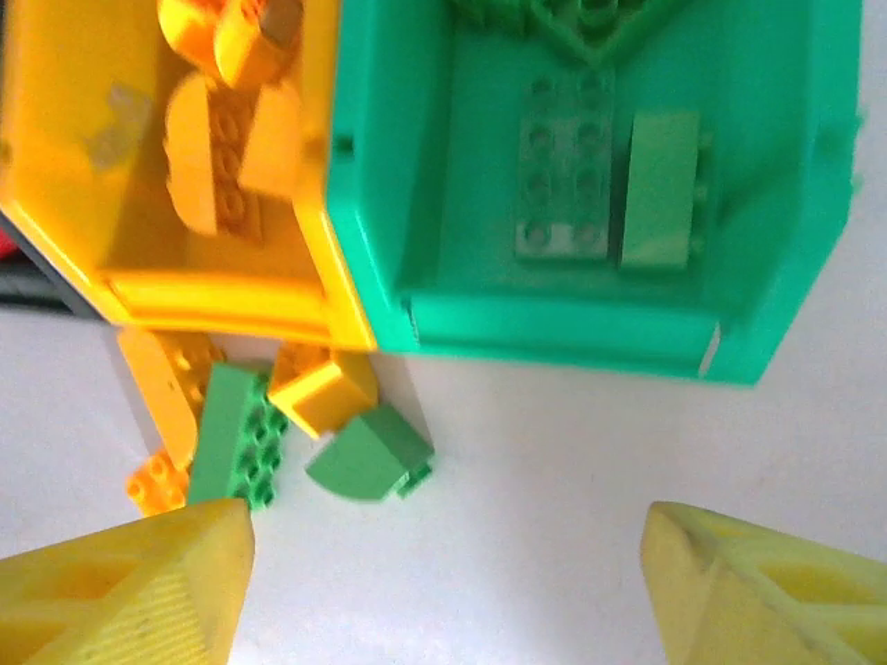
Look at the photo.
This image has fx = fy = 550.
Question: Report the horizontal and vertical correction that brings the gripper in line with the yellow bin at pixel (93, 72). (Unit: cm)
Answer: 13 cm to the left / 7 cm up.

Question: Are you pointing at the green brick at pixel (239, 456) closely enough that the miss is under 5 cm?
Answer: No.

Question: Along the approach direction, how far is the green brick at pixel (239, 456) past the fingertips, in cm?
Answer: 10 cm.

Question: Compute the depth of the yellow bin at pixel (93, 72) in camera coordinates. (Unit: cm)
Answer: 20 cm.

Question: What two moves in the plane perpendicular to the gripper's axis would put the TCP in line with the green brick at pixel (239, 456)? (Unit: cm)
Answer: 8 cm to the left / 7 cm down.

